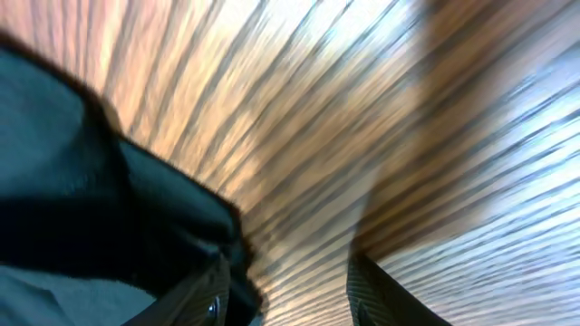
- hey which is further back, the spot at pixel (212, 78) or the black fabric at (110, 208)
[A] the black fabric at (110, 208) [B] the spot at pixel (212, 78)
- [A] the black fabric at (110, 208)
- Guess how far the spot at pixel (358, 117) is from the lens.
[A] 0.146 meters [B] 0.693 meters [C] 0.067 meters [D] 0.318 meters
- [C] 0.067 meters
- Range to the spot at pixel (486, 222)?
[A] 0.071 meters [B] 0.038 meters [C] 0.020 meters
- [A] 0.071 meters
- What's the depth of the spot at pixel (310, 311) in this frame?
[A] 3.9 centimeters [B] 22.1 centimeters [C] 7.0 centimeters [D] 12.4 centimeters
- [D] 12.4 centimeters
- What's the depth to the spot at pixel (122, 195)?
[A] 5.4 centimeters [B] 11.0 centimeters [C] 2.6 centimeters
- [B] 11.0 centimeters
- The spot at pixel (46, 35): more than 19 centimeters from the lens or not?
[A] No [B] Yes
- [A] No
